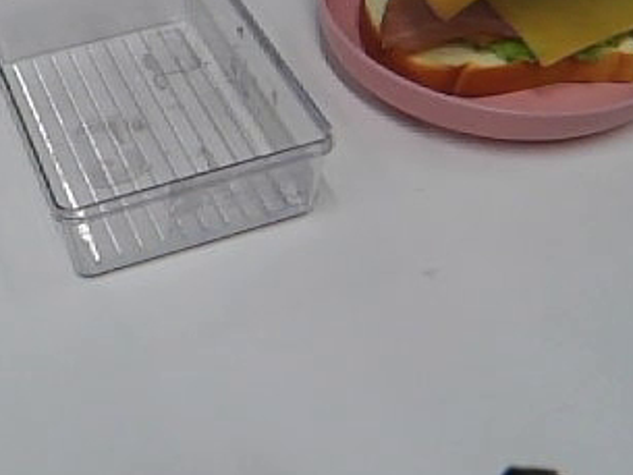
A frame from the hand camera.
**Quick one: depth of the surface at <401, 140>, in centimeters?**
Depth: 54.6 cm.

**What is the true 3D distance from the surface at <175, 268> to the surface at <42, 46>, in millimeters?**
Just about 184 mm.

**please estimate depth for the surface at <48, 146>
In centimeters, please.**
The surface at <48, 146> sits about 52.5 cm away.

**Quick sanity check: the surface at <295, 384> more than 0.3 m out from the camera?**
yep

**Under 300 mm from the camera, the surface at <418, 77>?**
nope

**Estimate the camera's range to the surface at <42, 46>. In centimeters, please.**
The surface at <42, 46> sits about 57.6 cm away.

